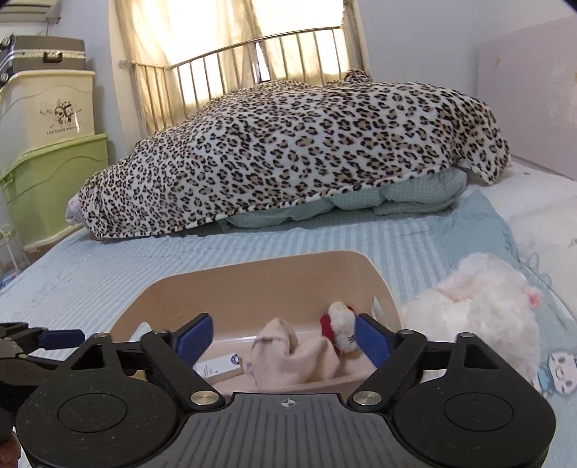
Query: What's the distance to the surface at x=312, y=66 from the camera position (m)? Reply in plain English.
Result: The range from the camera to the surface at x=312, y=66 is 1.696 meters.
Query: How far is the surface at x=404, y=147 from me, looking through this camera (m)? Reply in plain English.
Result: The camera sees the surface at x=404, y=147 at a depth of 0.591 meters.
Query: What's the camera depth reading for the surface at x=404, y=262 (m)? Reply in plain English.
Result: The estimated depth of the surface at x=404, y=262 from the camera is 0.488 meters.
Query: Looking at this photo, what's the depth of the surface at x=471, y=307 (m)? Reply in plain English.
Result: By my estimate, the surface at x=471, y=307 is 0.199 meters from the camera.
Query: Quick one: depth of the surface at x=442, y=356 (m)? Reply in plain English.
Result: The z-distance from the camera to the surface at x=442, y=356 is 0.075 meters.
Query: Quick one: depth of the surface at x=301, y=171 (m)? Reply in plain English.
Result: The surface at x=301, y=171 has a depth from the camera of 0.667 meters.
